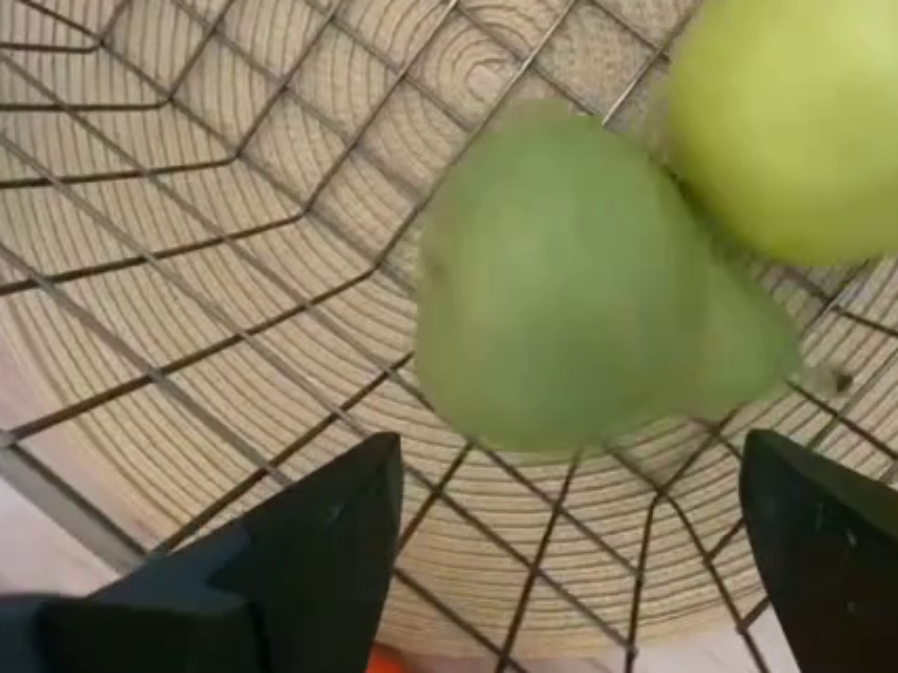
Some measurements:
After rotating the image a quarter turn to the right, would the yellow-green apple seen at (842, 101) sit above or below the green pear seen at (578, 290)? below
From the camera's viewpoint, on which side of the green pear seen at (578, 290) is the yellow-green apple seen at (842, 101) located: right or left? right
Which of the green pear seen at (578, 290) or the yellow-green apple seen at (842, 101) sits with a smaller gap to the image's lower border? the green pear
